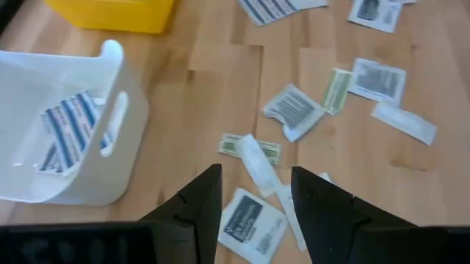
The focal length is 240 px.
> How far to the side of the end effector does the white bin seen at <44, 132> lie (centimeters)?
Something like 22.0 cm left.
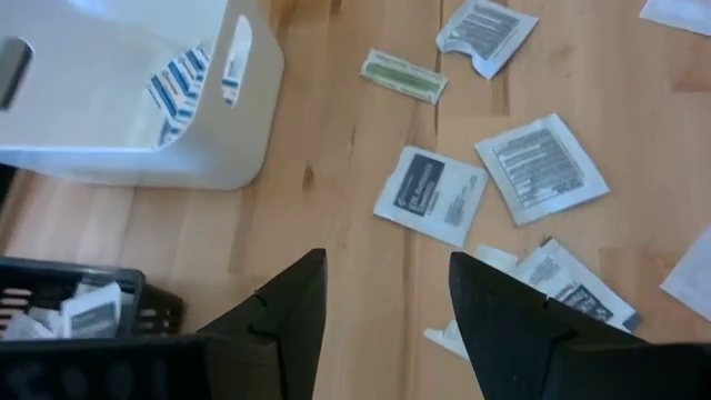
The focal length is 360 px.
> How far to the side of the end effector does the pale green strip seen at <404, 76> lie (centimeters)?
Something like 2.1 cm right.
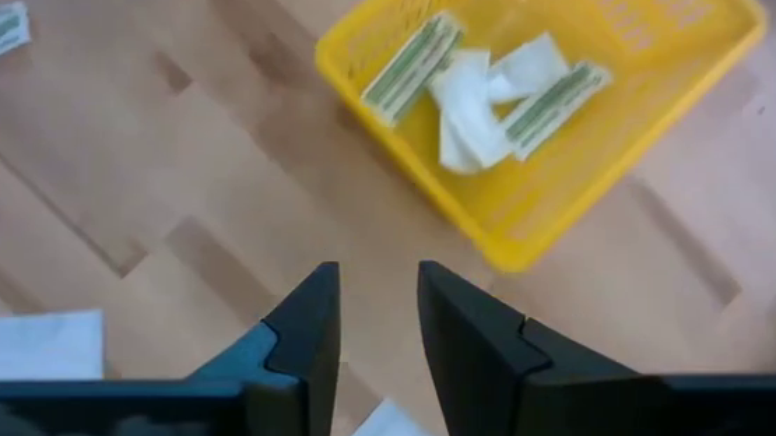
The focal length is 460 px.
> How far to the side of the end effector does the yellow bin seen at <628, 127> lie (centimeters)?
Something like 10.9 cm right.
